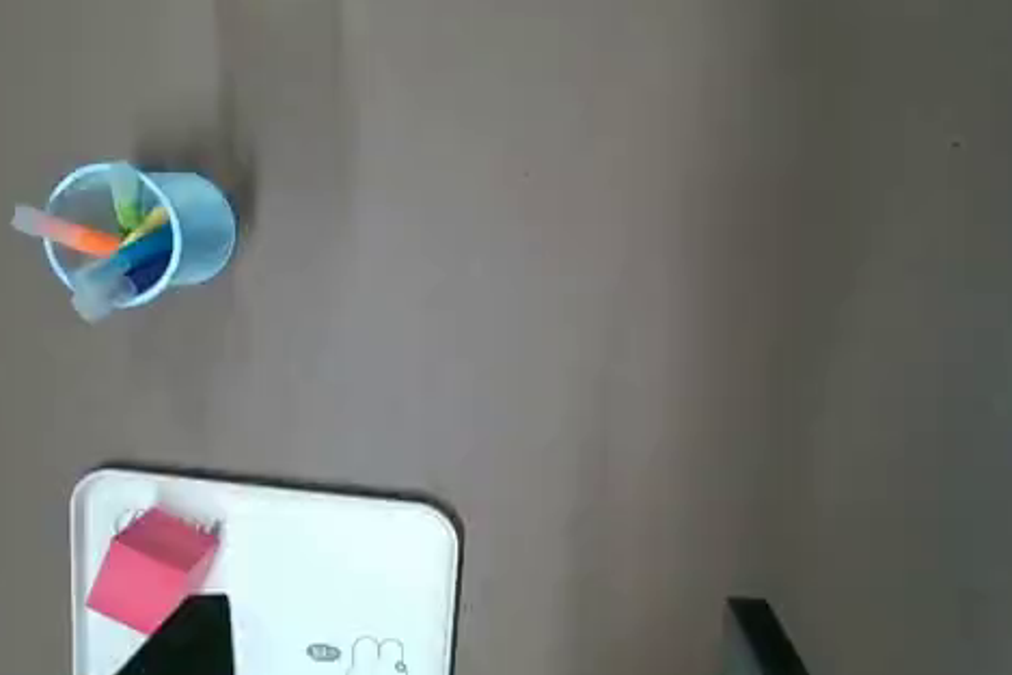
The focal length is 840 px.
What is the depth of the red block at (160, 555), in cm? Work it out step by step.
Actual size ≈ 8.4 cm
Edge pixels: (128, 624), (179, 517)
Apparent size = sqrt((179 - 128)^2 + (624 - 517)^2) = 119 px
Distance from the camera = focal length * actual size / apparent size = 840 * 8.4 / 119 = 59.3 cm
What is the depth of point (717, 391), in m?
0.617
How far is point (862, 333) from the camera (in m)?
0.603
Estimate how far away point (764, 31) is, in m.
0.571
